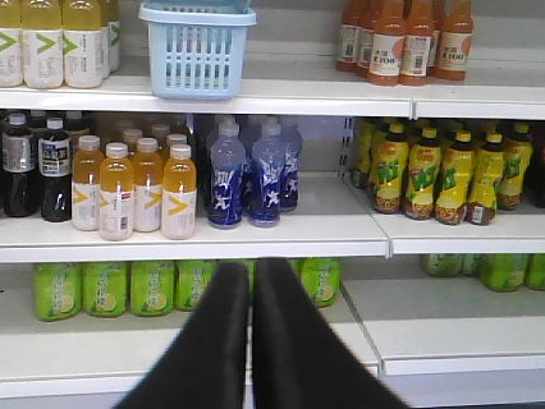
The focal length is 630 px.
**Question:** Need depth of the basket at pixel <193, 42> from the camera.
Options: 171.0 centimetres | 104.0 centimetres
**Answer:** 104.0 centimetres

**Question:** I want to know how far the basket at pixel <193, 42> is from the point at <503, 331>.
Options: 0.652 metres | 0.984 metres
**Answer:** 0.984 metres

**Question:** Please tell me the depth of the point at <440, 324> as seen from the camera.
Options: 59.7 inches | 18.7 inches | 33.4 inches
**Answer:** 59.7 inches

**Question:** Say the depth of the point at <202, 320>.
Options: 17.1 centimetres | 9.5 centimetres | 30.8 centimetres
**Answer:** 9.5 centimetres

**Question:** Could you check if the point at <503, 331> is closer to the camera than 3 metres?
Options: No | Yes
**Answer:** Yes

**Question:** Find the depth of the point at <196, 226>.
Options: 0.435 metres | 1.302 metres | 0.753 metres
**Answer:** 1.302 metres

